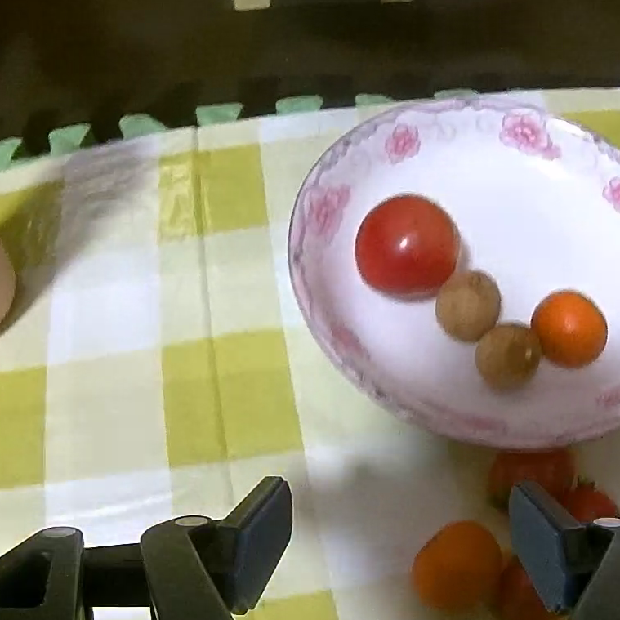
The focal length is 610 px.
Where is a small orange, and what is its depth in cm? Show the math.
Pixel: (569, 327)
Endpoints: (553, 293), (588, 365)
Span in pixels = √((588 − 553)² + (365 − 293)²) = 80 px
True span ≈ 3.3 cm
Depth = focal length × true span / span in pixels = 610 × 3.3 / 80 = 25.2 cm
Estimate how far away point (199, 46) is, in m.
0.28
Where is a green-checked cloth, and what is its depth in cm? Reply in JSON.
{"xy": [78, 390], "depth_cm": 23.6}
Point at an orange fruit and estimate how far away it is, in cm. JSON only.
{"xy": [457, 564], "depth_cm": 19.8}
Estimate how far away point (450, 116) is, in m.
0.29
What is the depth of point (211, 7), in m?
0.26
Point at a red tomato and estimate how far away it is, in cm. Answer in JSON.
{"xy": [406, 242], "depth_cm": 23.5}
